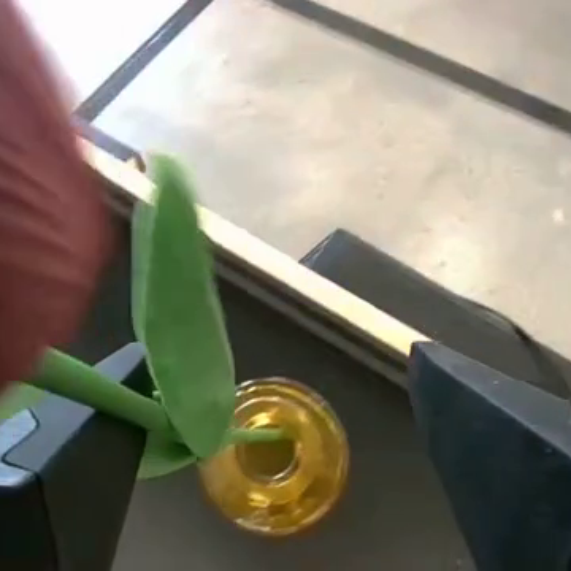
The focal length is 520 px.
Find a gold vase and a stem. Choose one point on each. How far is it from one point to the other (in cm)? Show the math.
Gold vase: pixel (273, 482), depth: about 23.7 cm
Stem: pixel (65, 378), depth: about 7.4 cm
Offset across the image: about 8.8 cm
Depth offset = 23.7 - 7.4 = 16.3 cm
Distance = sqrt(offset across the image^2 + depth offset^2) = sqrt(8.8^2 + 16.3^2) = 18.5 cm
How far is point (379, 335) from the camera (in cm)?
33.5
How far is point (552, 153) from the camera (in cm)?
133.6
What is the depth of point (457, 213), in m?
1.284
